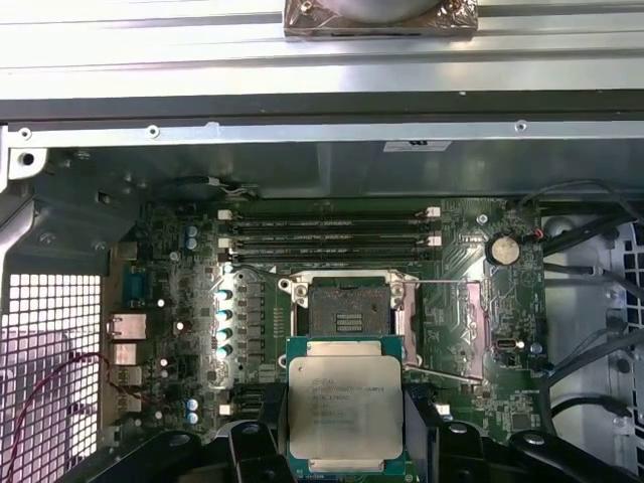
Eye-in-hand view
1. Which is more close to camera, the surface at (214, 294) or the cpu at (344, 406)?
cpu at (344, 406)
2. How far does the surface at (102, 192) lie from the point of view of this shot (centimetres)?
21.2
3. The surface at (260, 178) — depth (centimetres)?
25.2
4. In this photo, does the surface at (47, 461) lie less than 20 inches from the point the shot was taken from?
Yes
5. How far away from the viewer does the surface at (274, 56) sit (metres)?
0.327
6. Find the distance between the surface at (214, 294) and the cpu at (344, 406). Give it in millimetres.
167
